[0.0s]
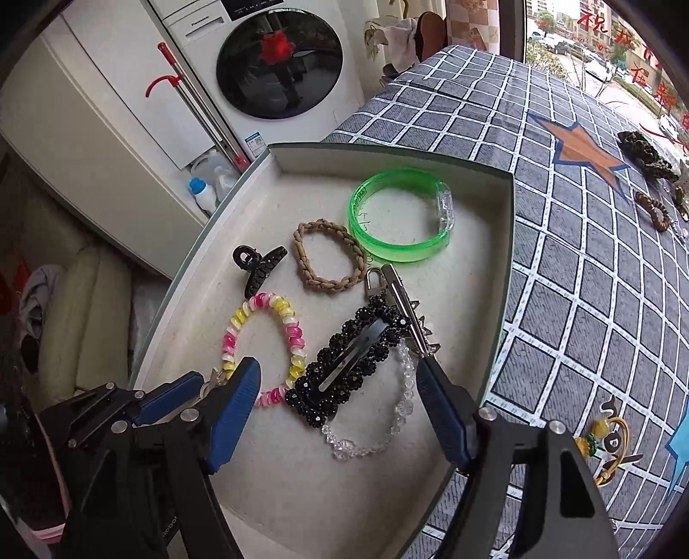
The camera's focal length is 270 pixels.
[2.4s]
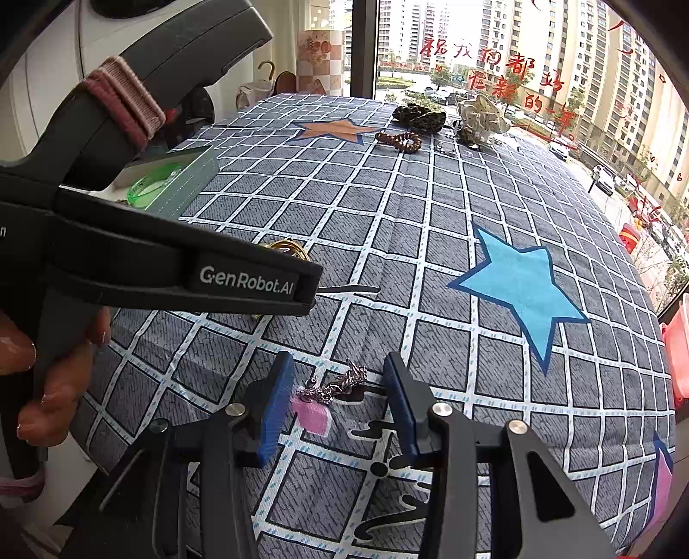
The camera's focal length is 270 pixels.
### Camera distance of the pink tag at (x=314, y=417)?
Relative to the camera, the pink tag at (x=314, y=417) sits at a depth of 0.112 m.

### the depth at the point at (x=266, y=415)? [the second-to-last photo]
The estimated depth of the point at (x=266, y=415) from the camera is 0.149 m.

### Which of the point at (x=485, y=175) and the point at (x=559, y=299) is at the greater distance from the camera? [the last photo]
Of the pair the point at (x=485, y=175) and the point at (x=559, y=299), the one farther out is the point at (x=485, y=175).

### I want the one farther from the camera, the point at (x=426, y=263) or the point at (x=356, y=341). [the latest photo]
Ranking the point at (x=426, y=263) and the point at (x=356, y=341) by depth, the farther comes out as the point at (x=426, y=263).

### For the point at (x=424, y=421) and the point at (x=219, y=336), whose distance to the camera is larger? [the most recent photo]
Of the two, the point at (x=424, y=421) and the point at (x=219, y=336), the farther is the point at (x=219, y=336).

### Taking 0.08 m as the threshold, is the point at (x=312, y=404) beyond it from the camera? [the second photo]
yes

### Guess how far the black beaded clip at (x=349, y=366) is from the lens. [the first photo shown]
Seen from the camera, the black beaded clip at (x=349, y=366) lies at a depth of 0.136 m.

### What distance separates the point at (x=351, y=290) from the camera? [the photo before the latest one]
Judging by eye, the point at (x=351, y=290) is 0.167 m from the camera.

